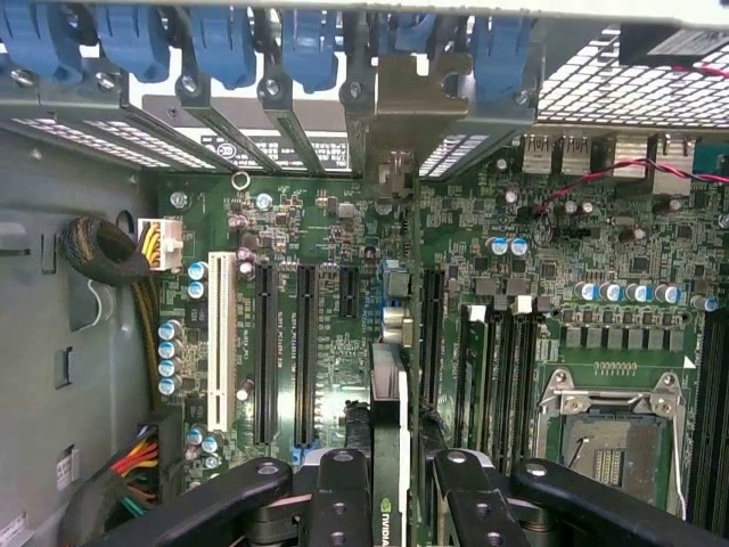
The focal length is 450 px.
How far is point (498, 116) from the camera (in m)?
0.110
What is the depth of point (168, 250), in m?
0.201
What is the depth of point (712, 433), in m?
0.227
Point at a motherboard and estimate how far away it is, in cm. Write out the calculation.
Position in the image: (560, 319)
Edge pixels: (160, 306), (702, 337)
Apparent size = √((702 - 160)² + (337 - 306)²) = 543 px
Physical size ≈ 27.3 cm
Distance = focal length × physical size / apparent size = 450 × 27.3 / 543 = 22.6 cm
